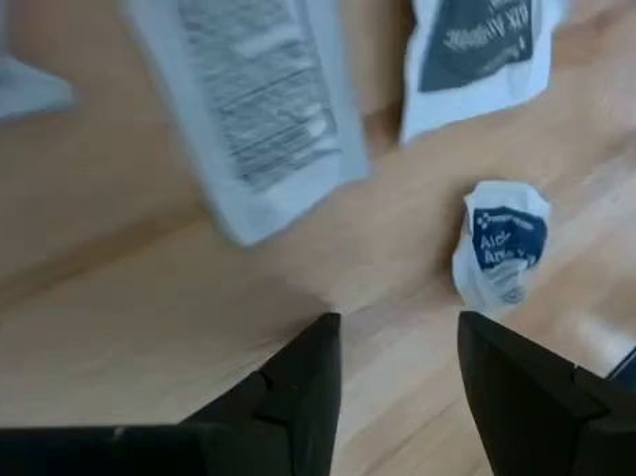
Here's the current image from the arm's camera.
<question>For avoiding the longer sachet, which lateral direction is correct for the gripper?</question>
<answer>right</answer>
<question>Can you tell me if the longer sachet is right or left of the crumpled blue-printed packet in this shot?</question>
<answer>left</answer>
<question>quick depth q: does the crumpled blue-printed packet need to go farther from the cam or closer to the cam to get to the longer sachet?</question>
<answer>closer</answer>
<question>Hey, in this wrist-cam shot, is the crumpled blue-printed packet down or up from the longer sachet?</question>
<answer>down</answer>
